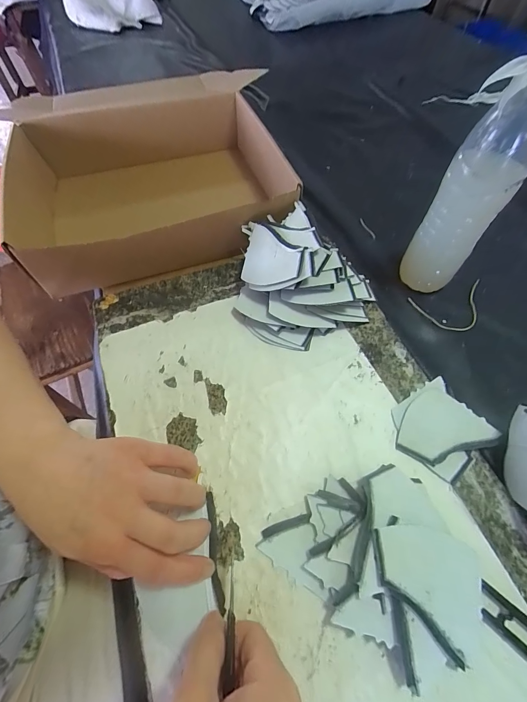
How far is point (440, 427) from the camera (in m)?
0.278
